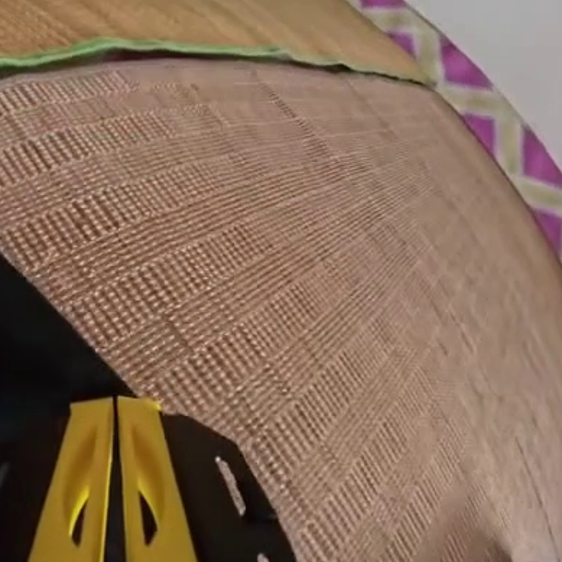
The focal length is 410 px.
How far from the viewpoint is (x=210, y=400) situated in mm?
266

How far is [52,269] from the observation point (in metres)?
0.240

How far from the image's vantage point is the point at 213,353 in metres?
0.288

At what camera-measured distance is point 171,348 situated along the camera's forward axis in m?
0.266

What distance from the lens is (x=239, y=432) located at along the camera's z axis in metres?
0.267
